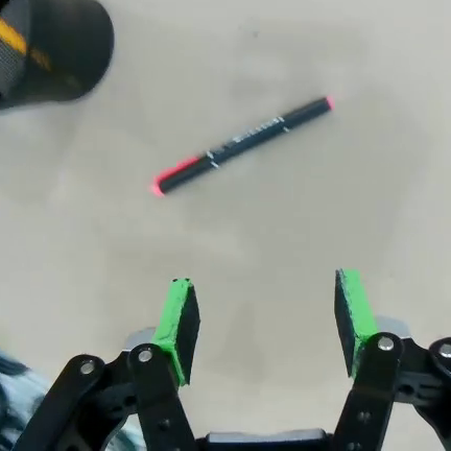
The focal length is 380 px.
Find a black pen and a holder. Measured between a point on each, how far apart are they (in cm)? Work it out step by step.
Black pen: pixel (241, 144), depth ≈ 23.9 cm
Holder: pixel (72, 42), depth ≈ 18.0 cm
Gap across the image ≈ 10.7 cm
Depth gap = 23.9 - 18.0 = 5.9 cm
Distance = √(gap across the image² + depth gap²) = √(10.7² + 5.9²) = 12.2 cm
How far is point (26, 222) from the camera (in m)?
0.274
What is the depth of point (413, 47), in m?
0.219
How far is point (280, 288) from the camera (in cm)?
28.0
